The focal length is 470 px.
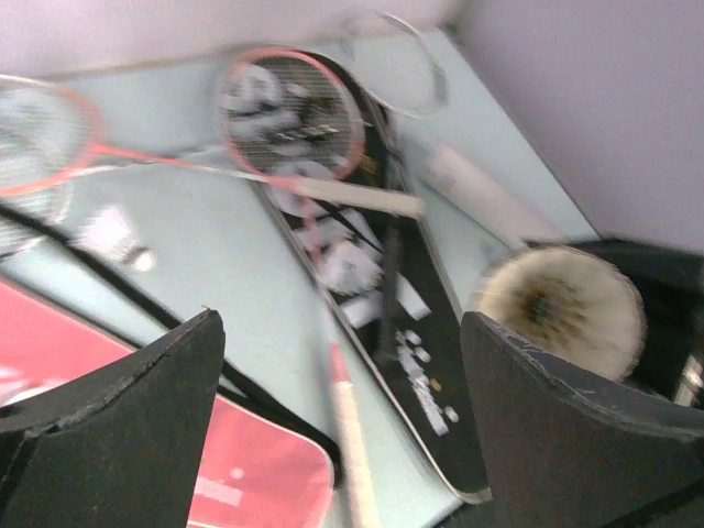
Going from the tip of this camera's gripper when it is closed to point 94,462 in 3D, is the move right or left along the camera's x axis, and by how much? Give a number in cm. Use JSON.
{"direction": "left", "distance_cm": 3.6}

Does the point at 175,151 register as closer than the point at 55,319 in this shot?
No

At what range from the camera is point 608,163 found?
83.6 cm

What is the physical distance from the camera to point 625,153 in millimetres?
807

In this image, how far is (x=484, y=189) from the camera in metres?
0.695

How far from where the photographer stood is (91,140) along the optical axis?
590 millimetres

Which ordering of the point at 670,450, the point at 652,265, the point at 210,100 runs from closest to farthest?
the point at 670,450 < the point at 652,265 < the point at 210,100

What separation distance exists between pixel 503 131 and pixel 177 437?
2.817ft

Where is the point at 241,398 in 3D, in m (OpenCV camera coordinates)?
(-0.119, 0.145, 0.507)

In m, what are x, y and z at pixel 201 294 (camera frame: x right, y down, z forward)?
(-0.177, 0.036, 0.554)

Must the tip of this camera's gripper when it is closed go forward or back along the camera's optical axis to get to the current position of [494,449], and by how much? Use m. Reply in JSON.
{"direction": "back", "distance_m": 0.033}

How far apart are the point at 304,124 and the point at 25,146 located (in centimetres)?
35.2

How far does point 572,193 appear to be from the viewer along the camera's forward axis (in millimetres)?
868

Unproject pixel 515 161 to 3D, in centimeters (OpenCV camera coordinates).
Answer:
(28.6, -18.0, 83.1)

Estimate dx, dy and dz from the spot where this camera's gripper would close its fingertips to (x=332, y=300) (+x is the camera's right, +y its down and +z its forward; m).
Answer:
(-0.020, 0.028, 0.439)

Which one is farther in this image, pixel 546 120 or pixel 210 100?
pixel 546 120

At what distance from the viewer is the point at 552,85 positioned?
872mm

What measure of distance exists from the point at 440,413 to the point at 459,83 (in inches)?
24.13

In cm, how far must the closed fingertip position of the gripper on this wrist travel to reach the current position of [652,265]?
25.3

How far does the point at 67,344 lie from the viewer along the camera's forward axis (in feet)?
1.548

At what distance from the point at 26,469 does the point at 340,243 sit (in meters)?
0.574

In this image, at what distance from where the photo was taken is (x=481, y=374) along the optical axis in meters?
0.127

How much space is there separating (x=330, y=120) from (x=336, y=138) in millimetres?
29

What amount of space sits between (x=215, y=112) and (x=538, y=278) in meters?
0.589

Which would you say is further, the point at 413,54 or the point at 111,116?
the point at 413,54

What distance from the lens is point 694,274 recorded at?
28.8cm

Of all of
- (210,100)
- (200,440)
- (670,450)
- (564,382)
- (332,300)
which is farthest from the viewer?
(210,100)
